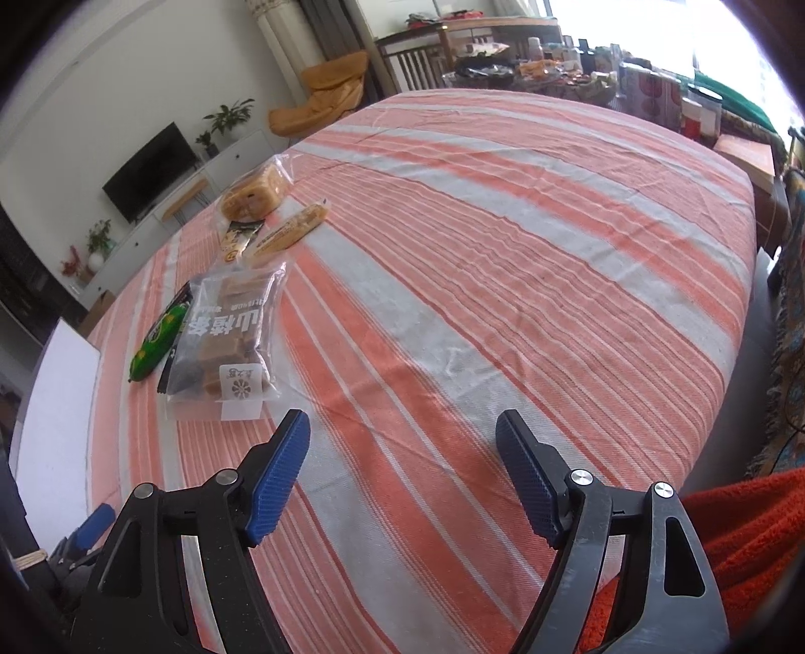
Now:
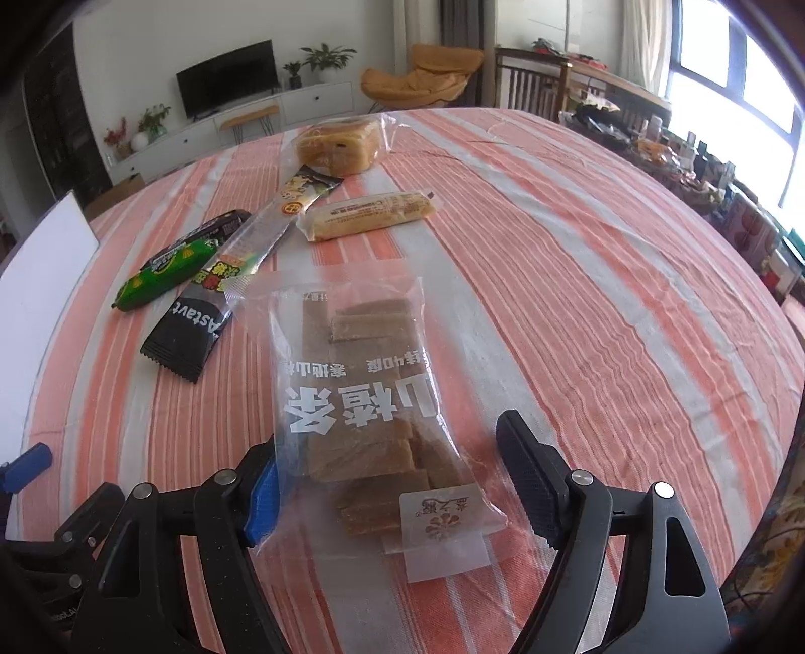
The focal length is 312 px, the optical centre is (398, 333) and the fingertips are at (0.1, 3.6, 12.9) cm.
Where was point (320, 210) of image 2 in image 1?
[250, 248]
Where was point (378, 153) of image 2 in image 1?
[279, 188]
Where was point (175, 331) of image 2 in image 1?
[178, 368]
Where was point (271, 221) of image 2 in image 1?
[220, 271]
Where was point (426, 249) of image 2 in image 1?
[328, 240]
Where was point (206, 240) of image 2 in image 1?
[180, 304]
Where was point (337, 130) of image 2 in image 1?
[243, 185]
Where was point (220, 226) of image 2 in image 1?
[187, 291]
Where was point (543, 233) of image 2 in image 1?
[417, 186]
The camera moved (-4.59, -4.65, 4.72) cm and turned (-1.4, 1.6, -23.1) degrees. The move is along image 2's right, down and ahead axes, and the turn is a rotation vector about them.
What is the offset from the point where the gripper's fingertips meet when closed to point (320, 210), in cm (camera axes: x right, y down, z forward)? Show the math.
Match in image 1: (250, 248)
Lens distortion: too large to triangulate
Depth by eye ≈ 20.3 cm
Right of the camera ≈ -5.5 cm
Down from the camera ≈ -8.8 cm
From the fingertips = (right, down, depth) - fingertips = (-5.5, -8.8, 20.3) - (0.1, 3.6, 12.9) = (-5.6, -12.4, 7.4) cm
Would the fingertips close on that exact spot? no
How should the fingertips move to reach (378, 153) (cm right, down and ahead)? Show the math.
Match in image 1: (279, 188)
Lens distortion: too large to triangulate
Depth by eye ≈ 27.7 cm
Right of the camera ≈ -2.1 cm
Down from the camera ≈ -18.3 cm
From the fingertips = (right, down, depth) - fingertips = (-2.1, -18.3, 27.7) - (0.1, 3.6, 12.9) = (-2.2, -21.9, 14.8) cm
Would the fingertips close on that exact spot? no
